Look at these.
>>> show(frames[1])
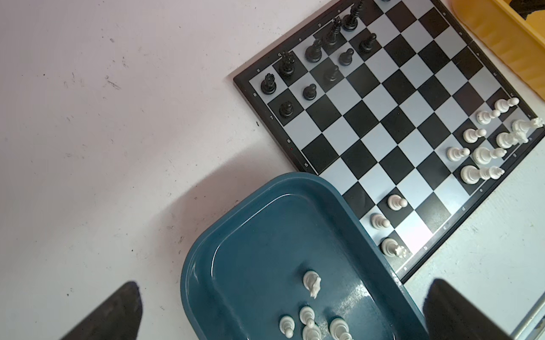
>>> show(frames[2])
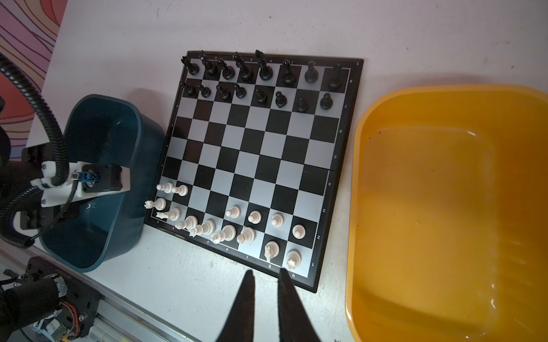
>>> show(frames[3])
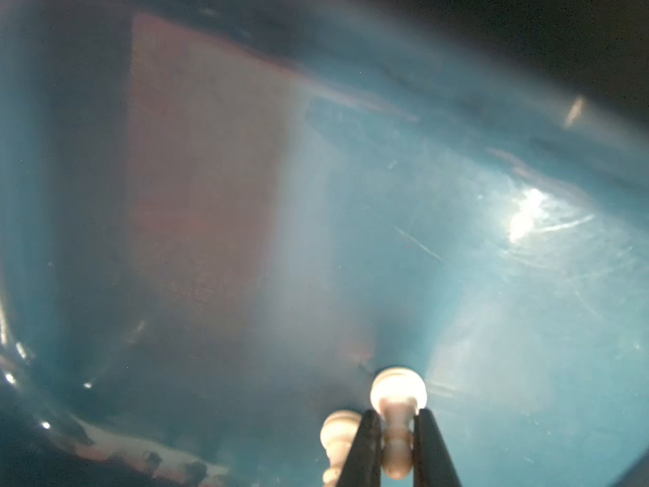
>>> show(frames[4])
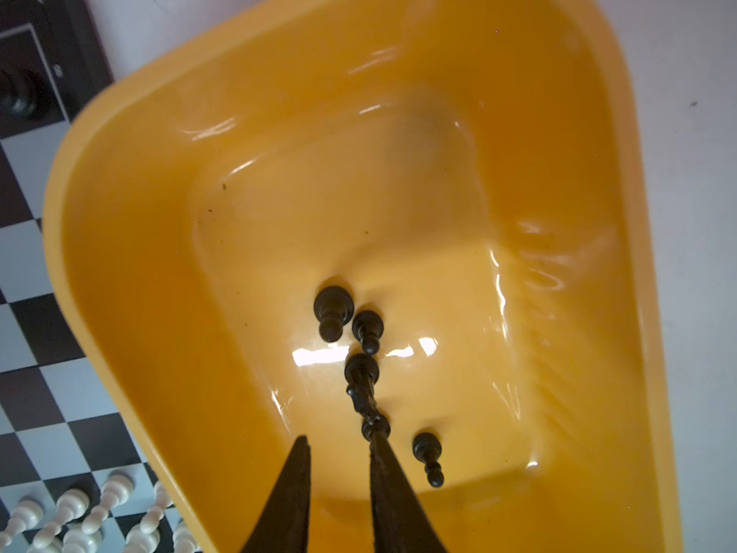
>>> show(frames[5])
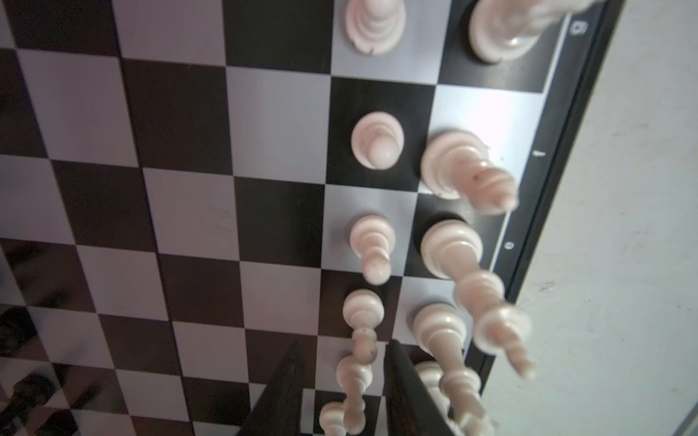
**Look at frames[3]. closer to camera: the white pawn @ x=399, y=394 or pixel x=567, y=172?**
Pixel x=567, y=172.

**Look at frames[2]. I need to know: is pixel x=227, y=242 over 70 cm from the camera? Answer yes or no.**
No.

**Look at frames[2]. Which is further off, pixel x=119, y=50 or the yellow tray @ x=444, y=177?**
Pixel x=119, y=50.

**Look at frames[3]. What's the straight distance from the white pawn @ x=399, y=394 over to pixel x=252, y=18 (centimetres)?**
Approximately 9.1 cm.

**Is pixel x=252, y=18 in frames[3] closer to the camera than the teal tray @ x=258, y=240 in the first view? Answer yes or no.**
Yes.

